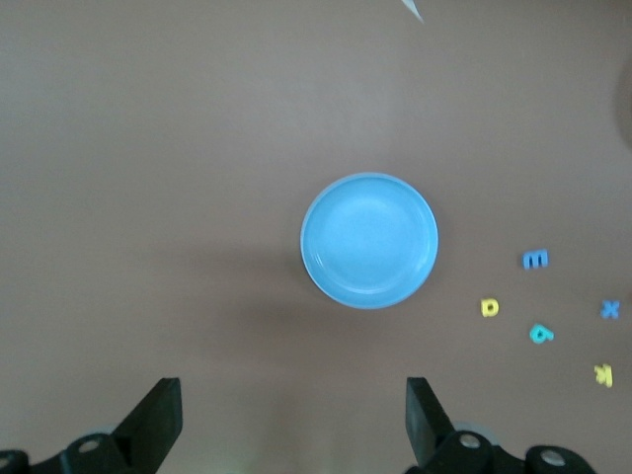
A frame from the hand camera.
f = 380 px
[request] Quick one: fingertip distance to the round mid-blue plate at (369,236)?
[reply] ~419 mm
